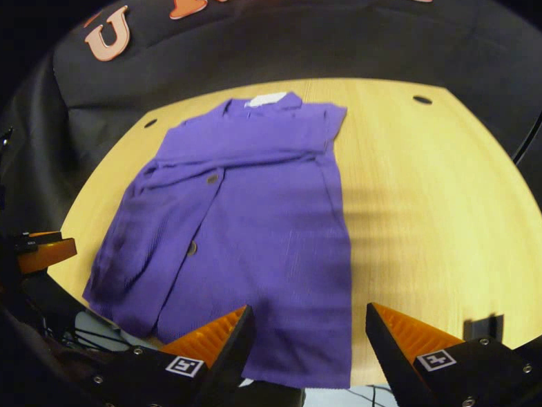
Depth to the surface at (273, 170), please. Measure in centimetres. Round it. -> 32 centimetres
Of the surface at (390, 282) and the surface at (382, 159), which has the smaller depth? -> the surface at (390, 282)
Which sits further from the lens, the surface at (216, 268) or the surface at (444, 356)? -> the surface at (216, 268)
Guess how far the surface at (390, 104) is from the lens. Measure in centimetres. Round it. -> 42 centimetres
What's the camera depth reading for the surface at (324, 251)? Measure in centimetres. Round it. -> 23 centimetres
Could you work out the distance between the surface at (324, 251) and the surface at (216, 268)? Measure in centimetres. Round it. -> 12 centimetres
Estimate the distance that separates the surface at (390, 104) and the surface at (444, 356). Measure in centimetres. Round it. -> 54 centimetres
